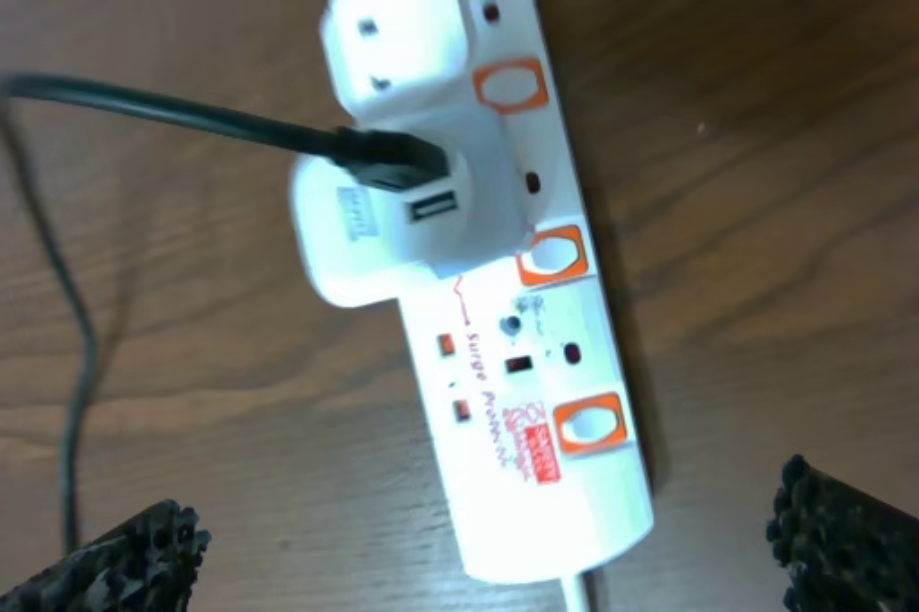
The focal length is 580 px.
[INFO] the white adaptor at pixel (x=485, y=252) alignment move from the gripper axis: right: 6 millimeters, up: 23 millimeters
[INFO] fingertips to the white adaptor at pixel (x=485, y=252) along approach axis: 79 millimeters
